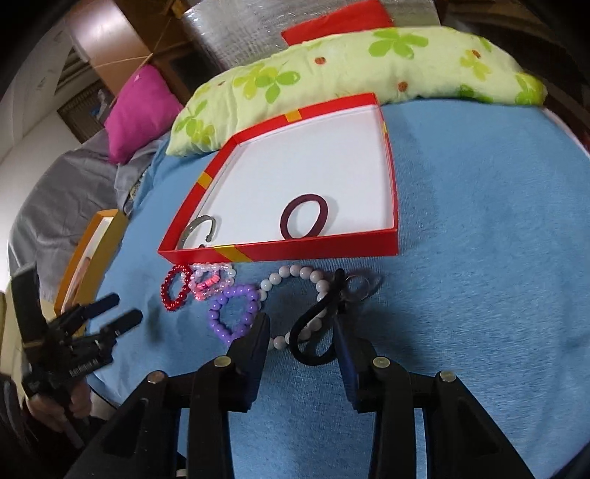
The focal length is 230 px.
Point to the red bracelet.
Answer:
(176,287)

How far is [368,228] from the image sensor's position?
0.171 meters

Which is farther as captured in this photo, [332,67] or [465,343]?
[332,67]

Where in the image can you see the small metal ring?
(356, 285)

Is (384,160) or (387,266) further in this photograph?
(384,160)

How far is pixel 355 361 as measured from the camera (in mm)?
77

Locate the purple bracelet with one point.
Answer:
(233,313)

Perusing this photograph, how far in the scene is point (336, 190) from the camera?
20.7cm

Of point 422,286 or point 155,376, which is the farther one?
point 422,286

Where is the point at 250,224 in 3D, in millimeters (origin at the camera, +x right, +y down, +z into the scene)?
(-51, -37, 232)

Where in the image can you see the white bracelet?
[295,272]

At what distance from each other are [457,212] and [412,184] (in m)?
0.051

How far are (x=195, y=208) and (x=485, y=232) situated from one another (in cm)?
34.4

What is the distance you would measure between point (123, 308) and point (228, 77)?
0.527m

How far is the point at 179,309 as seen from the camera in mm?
218

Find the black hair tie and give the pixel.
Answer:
(316, 331)

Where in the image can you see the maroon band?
(304,217)

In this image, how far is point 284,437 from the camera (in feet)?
0.380

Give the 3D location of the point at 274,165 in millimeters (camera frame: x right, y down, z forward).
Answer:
(-33, -124, 279)

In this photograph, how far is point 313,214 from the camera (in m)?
0.201

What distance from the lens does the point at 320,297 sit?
154 millimetres

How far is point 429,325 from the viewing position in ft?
0.388

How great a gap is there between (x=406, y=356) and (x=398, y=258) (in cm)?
6.8
